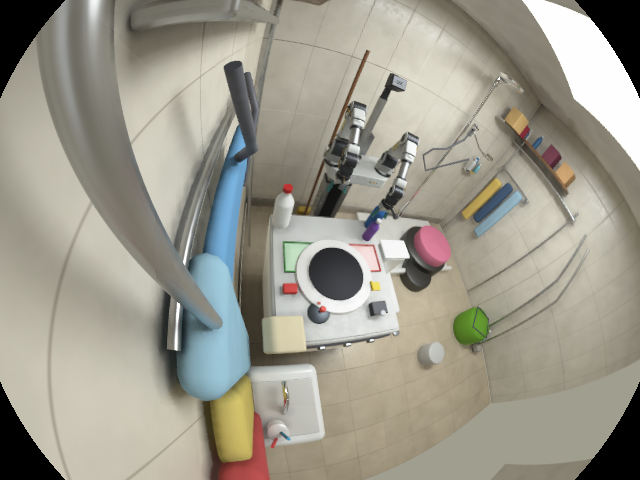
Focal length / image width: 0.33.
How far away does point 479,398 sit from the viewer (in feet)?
5.576

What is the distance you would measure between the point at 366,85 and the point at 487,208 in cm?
226.5

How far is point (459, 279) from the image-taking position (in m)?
2.732

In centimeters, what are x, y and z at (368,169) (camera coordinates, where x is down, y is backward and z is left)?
(-46.2, -130.7, -31.8)

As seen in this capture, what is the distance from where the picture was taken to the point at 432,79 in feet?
4.202

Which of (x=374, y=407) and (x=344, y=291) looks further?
(x=374, y=407)

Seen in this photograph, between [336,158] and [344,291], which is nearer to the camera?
[344,291]

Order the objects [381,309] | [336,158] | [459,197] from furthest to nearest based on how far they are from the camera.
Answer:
[459,197] → [336,158] → [381,309]

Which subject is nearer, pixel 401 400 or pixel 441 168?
pixel 401 400

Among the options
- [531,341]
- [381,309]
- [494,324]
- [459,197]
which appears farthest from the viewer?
[459,197]

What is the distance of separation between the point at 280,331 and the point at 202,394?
0.651 m

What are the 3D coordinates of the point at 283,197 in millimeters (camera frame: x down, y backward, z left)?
(-204, -989, 175)

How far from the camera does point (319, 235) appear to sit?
1.211 metres

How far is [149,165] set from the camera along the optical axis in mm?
198

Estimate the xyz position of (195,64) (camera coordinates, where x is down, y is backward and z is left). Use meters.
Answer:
(-0.314, -0.237, 0.223)

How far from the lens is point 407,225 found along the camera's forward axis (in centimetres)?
290.6

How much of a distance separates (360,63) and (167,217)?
1.701 m

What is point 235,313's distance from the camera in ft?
1.386

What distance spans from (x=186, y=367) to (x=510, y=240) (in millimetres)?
3227

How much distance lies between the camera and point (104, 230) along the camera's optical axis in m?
0.123

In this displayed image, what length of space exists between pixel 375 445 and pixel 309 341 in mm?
1652

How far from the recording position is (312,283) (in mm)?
1009

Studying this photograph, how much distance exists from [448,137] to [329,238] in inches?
73.41
